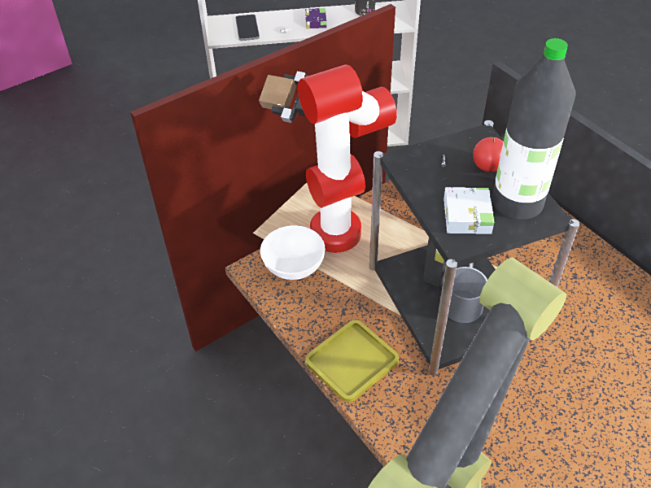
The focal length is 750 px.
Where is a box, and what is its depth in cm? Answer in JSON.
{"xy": [277, 92], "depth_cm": 167.7}
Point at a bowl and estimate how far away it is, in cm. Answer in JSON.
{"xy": [292, 252], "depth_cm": 163.7}
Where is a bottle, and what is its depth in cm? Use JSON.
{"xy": [534, 134], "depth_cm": 112.4}
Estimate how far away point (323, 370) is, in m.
1.44
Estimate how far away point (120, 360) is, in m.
2.32
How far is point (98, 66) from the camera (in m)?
3.34
